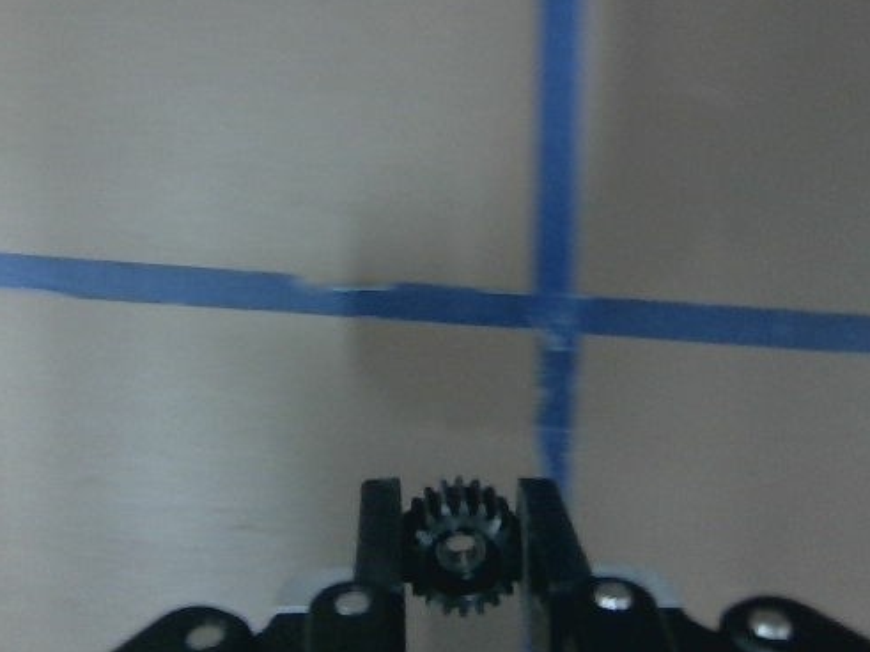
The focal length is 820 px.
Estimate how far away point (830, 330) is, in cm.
19.9
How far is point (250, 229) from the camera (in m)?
0.200
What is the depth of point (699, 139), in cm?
19.1
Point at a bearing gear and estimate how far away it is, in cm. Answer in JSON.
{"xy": [463, 537], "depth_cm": 13.7}
